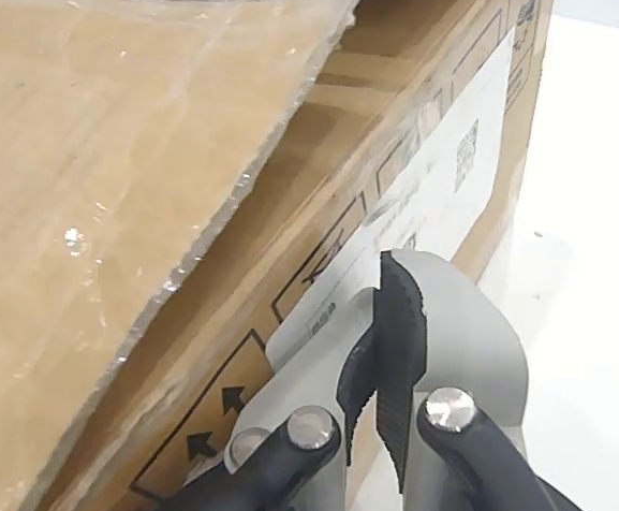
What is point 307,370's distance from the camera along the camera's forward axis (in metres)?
0.101

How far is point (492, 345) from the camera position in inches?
3.61

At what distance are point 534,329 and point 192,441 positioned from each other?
20.5cm

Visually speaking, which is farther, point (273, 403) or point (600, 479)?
point (600, 479)

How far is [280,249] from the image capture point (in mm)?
93

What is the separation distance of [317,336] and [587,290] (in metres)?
0.199

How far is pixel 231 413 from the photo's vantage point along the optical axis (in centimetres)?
9.6

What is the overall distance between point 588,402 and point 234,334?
19.8 cm

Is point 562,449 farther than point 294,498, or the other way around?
point 562,449

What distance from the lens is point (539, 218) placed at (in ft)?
0.924

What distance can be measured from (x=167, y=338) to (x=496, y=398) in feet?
0.189

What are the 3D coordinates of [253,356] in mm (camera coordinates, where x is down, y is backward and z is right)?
(19, -96, -10)

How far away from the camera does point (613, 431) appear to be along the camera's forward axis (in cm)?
20.7

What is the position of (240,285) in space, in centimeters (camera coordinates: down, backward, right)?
(0.5, -9.0, -1.2)

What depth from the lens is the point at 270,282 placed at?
0.304 ft

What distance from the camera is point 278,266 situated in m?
0.093
